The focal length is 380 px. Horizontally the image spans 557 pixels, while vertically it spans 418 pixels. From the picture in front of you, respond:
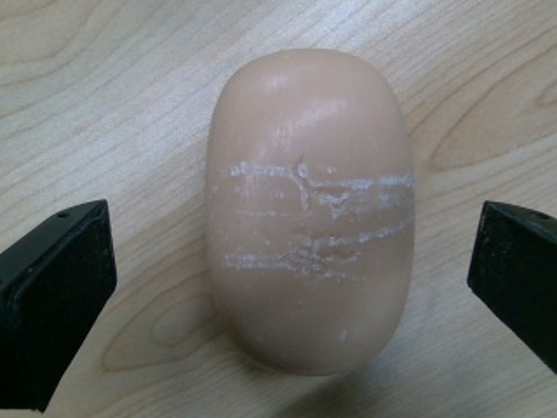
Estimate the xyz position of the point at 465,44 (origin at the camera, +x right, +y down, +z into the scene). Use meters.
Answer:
(0.059, -0.052, 0.123)

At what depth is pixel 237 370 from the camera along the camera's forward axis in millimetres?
126

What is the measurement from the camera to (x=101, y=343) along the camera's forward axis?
4.84 inches

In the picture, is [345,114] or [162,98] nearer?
[345,114]

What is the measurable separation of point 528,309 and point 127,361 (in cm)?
11.5

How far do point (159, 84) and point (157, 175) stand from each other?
2.9 cm

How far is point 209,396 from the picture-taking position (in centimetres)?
12.7

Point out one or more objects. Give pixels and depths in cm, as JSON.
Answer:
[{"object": "wooden table", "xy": [14, 105], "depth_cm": 11.6}, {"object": "beige oval soap bar", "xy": [310, 209], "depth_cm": 9.7}]

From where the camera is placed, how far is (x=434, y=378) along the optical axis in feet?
0.429

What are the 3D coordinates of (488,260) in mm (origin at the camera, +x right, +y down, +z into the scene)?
(48, 12, 90)

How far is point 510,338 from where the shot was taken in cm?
13.1

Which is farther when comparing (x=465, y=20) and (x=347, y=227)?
(x=465, y=20)

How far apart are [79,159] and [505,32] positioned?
142 millimetres

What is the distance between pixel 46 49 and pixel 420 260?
139 millimetres

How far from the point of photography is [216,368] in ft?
0.413

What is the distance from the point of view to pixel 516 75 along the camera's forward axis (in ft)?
0.409

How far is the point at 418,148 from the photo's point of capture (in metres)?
0.125

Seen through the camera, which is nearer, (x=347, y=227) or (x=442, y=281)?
(x=347, y=227)
